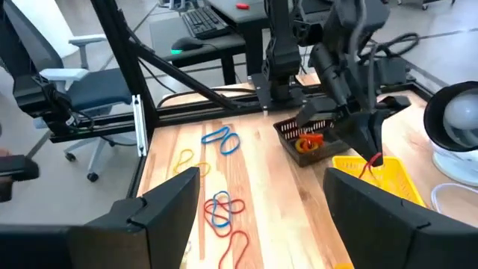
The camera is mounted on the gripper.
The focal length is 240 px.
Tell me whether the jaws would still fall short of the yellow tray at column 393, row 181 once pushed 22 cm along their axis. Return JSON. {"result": true}
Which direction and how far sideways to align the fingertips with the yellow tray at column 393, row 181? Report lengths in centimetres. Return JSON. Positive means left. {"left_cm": -26.3}
